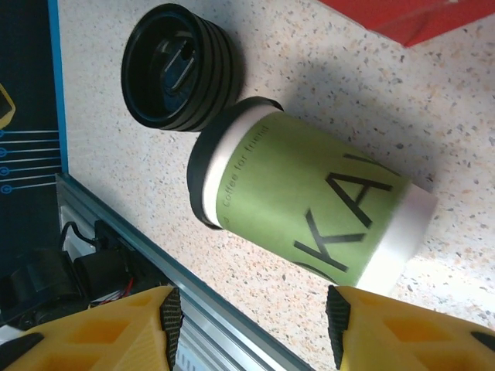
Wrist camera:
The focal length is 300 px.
From the fingertips, the distance to the lid @ (182, 67) comes to 194mm.
